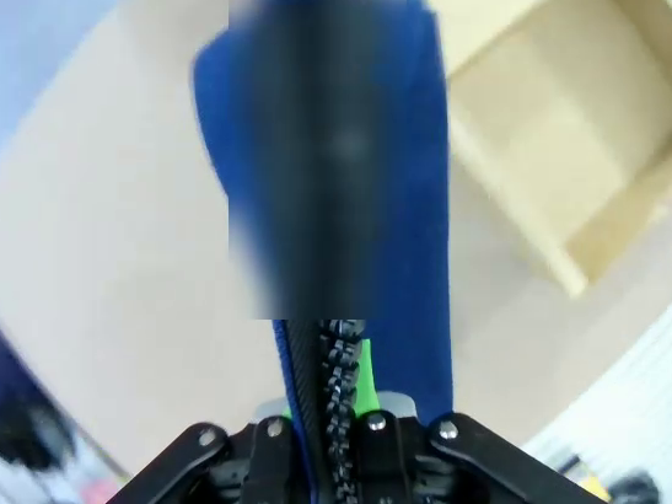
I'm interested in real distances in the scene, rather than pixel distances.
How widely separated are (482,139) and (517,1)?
127 millimetres

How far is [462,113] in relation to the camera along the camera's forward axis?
35.7cm

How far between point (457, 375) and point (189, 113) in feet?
1.118

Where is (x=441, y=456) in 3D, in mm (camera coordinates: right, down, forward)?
(25, 49, 98)

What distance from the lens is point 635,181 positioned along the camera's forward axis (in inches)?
13.68

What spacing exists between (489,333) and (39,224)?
462mm

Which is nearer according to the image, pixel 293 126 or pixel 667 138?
pixel 293 126

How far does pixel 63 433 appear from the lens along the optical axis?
3.911 feet

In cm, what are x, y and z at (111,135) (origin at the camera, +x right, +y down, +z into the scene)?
(-21.3, -11.0, 37.6)

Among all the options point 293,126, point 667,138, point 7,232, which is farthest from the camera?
point 7,232

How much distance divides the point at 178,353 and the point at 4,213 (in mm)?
257

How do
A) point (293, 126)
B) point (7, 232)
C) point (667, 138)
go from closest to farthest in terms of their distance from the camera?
point (293, 126)
point (667, 138)
point (7, 232)

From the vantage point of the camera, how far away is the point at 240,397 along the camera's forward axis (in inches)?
16.17

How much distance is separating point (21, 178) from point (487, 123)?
1.534 ft

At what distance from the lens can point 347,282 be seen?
0.305 ft

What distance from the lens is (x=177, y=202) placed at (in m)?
0.383

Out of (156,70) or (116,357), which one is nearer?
(156,70)

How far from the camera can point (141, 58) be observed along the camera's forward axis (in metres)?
0.362

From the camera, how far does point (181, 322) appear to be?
0.402 meters

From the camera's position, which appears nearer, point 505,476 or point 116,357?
point 505,476

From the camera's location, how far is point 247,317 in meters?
0.396

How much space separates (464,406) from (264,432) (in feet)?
1.123

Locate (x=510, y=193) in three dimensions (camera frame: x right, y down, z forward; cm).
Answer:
(11.8, -3.9, 28.5)
